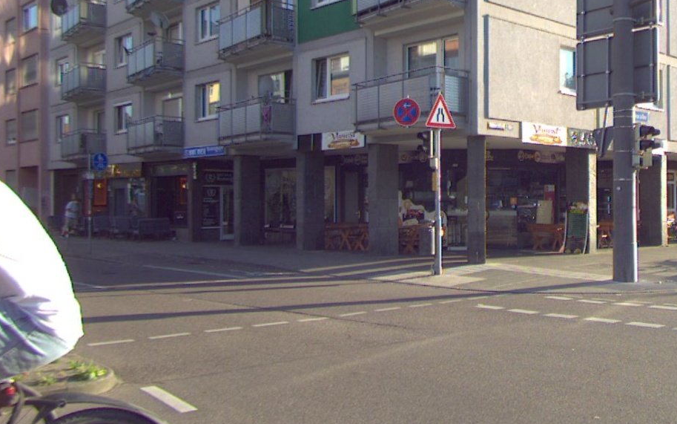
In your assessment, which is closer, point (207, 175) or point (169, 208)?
point (207, 175)

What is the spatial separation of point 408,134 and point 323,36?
4779 mm

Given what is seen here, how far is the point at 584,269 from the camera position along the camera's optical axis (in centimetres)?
1608

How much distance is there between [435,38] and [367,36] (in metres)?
2.21

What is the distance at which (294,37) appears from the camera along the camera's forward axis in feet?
77.2

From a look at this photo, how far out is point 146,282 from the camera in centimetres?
1643

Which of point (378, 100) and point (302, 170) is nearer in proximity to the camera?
point (378, 100)

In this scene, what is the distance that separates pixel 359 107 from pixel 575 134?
606 centimetres

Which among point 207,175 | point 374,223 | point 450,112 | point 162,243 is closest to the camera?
point 450,112

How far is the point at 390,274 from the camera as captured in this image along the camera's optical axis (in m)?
16.9

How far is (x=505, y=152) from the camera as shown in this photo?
2245cm

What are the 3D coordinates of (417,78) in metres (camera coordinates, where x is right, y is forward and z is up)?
(1.90, 17.73, 3.11)

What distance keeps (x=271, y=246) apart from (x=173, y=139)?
22.8ft

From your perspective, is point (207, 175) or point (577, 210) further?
point (207, 175)

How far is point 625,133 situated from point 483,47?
4589mm

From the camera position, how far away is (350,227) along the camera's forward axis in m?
25.2

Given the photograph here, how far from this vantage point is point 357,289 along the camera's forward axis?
1419cm

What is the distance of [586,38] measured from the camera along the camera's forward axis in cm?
1586

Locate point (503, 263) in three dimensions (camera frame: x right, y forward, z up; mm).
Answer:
(3944, 17292, -1210)

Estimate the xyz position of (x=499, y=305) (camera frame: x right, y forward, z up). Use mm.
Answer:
(2525, 11382, -1425)

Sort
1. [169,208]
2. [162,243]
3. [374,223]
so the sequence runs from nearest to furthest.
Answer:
[374,223], [162,243], [169,208]

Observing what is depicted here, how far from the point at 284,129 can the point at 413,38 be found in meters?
5.41

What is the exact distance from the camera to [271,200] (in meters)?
29.9
